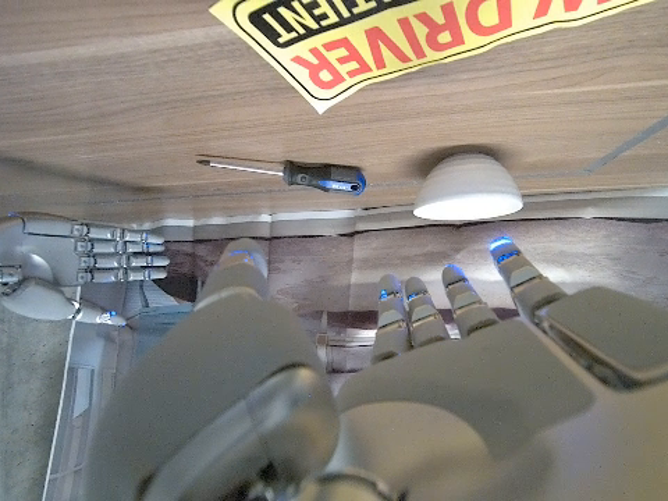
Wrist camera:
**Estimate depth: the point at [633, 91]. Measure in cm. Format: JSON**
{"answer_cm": 22.8}

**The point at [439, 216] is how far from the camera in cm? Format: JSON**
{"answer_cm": 43.7}

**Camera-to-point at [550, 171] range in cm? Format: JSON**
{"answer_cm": 42.5}

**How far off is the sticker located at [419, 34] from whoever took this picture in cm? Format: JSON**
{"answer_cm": 18.9}

